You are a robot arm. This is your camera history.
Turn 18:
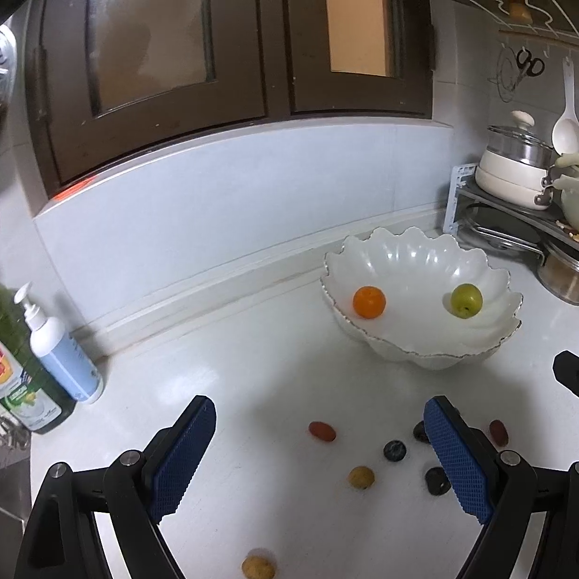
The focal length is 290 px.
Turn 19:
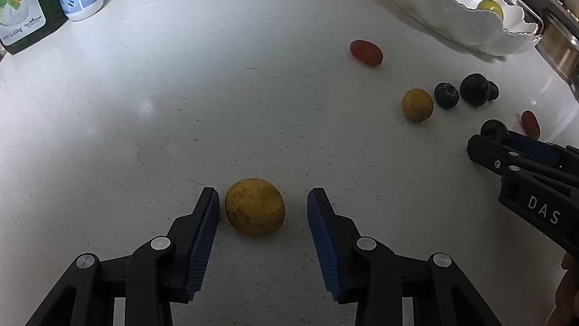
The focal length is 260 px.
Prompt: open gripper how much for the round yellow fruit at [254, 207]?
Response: about 2.5 centimetres

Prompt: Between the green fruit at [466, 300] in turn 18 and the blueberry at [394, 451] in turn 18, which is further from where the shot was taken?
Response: the green fruit

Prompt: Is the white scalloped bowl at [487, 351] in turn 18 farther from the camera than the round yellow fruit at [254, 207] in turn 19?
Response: yes

